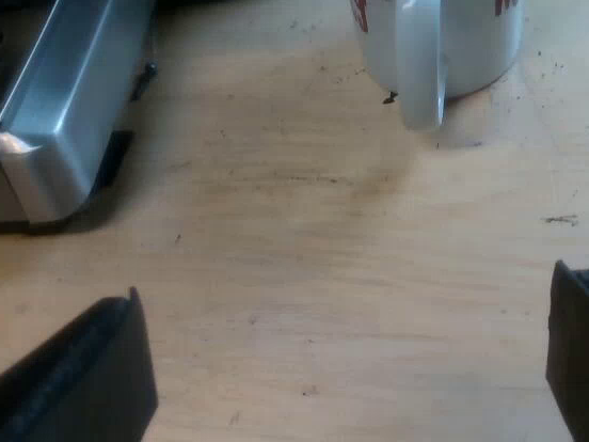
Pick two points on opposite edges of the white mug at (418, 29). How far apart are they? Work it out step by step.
True size ~ 7.7 cm
Endpoints: (356, 29), (521, 29)
Size in the image = 521 - 356 = 165 px
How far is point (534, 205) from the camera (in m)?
0.271
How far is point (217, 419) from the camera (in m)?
0.241
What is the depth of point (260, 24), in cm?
37.8
